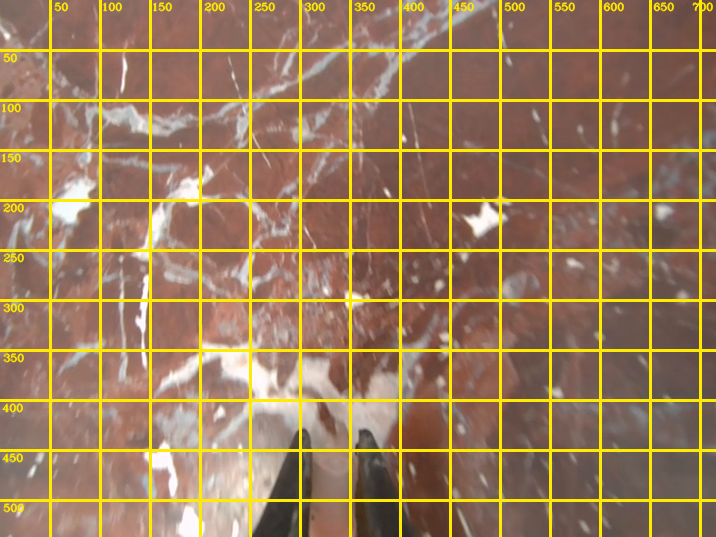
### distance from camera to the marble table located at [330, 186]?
4.2 in

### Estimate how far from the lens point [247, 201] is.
4.3 in

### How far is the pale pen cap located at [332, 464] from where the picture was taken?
3.9 in

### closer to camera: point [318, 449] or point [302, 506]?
Point [302, 506]

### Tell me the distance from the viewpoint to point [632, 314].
4.0 in

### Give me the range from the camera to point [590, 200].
4.1 in

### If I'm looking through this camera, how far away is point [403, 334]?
4.0 in

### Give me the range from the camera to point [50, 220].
4.4 in

